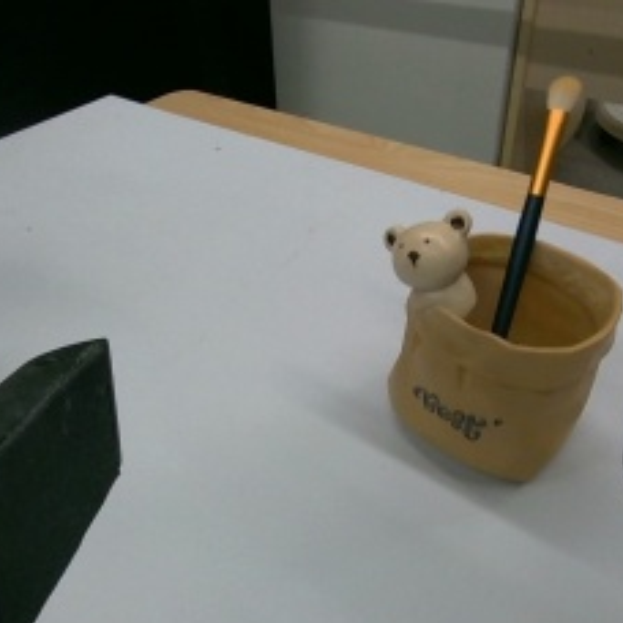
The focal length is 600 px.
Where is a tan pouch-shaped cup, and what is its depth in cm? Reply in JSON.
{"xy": [487, 392], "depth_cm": 21.7}
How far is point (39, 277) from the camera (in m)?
0.38
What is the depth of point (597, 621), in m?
0.20
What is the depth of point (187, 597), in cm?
21.9
